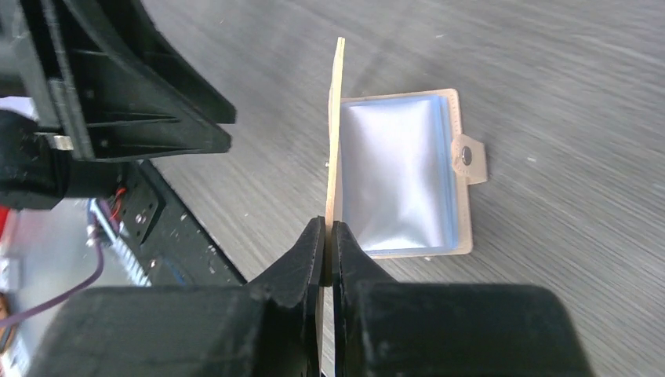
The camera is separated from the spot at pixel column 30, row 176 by 0.319 meters.
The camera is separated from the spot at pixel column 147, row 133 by 0.208 meters.
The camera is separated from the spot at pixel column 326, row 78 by 0.269 meters.
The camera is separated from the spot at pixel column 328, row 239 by 0.126 meters.
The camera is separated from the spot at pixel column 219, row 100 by 0.254 meters.
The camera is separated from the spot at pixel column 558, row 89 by 0.187 meters.
